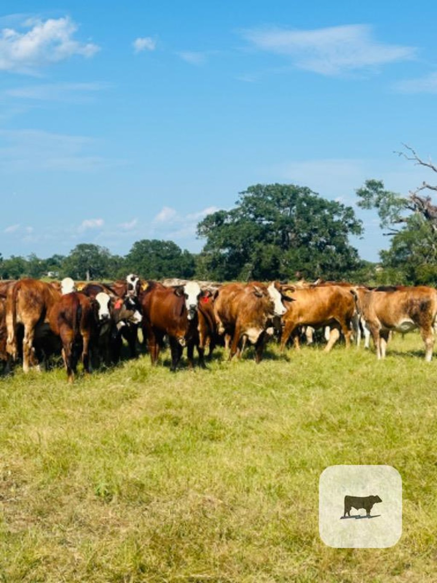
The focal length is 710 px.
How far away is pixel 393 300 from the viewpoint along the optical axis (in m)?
14.4

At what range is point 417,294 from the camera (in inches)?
547

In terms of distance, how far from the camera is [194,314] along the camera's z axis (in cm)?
1268

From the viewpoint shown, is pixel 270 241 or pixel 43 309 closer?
pixel 43 309

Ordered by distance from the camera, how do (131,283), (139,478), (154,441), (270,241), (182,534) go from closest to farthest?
(182,534)
(139,478)
(154,441)
(131,283)
(270,241)

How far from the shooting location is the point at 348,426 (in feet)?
27.8

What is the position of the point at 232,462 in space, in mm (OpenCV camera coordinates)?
(141, 1739, 7188)

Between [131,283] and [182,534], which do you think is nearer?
[182,534]

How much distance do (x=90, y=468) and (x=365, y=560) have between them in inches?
122

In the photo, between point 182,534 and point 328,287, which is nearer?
point 182,534

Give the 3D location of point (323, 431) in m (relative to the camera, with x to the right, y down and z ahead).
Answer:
(1.25, 1.66, 8.39)

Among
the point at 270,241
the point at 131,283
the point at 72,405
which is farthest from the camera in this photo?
the point at 270,241

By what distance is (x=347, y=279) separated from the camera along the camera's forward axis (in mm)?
54531

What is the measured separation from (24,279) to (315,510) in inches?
340

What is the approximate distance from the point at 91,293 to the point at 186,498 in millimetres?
8433

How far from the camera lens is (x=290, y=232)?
58.7 metres

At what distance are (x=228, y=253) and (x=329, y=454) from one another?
50.8m

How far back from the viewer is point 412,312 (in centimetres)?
1399

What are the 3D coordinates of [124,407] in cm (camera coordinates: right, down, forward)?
(-130, 160, 979)

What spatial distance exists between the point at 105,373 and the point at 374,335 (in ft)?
19.0

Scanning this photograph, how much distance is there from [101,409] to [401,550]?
5296 millimetres

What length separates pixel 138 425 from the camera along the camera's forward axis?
8859mm

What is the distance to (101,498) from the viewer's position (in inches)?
256
